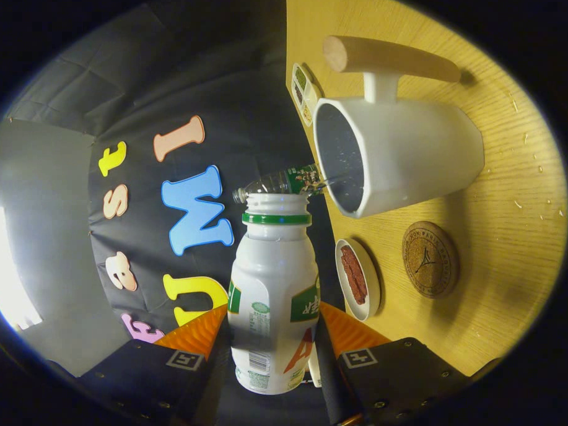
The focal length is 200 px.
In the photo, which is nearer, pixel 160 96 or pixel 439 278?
pixel 439 278

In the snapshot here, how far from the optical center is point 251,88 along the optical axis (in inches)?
30.29

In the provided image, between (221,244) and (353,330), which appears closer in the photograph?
(353,330)

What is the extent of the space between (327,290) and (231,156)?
692mm

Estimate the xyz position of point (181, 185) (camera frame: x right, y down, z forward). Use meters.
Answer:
(-0.420, -0.136, 0.760)

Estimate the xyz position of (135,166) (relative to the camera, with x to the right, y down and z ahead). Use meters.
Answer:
(-0.717, -0.271, 0.777)

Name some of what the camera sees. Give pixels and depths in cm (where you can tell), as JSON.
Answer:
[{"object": "white cup", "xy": [406, 156], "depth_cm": 9.2}, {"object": "round cork coaster", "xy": [430, 259], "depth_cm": 18.1}, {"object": "clear plastic bottle", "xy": [279, 181]}, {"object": "wooden handle", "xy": [391, 54]}, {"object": "small white dish", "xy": [357, 278], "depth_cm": 39.3}, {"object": "wooden table", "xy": [505, 239]}]

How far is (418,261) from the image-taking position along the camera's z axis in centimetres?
20.5

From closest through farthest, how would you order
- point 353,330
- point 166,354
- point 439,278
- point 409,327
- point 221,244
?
point 166,354 < point 353,330 < point 439,278 < point 409,327 < point 221,244

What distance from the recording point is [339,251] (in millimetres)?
485

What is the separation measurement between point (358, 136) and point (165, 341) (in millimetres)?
154

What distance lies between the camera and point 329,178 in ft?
0.558

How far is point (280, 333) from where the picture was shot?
0.302 ft

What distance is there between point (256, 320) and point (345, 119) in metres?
0.133

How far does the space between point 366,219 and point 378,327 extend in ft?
0.965

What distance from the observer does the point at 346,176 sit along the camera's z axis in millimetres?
155

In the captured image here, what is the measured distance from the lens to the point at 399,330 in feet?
0.850

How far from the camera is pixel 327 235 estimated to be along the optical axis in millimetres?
696
